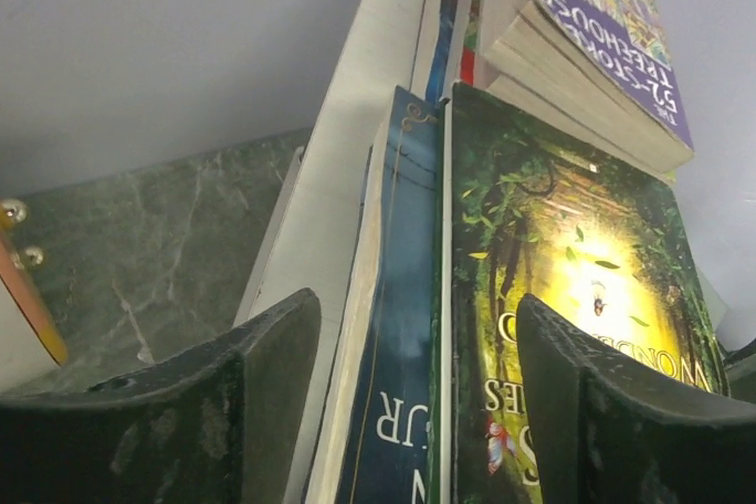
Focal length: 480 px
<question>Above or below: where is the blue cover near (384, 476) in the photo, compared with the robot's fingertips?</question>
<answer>below</answer>
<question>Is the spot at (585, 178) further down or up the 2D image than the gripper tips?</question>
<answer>up</answer>
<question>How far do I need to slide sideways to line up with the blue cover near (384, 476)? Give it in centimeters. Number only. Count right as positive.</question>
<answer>-0.7</answer>
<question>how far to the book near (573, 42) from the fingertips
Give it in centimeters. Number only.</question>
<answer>13.8</answer>
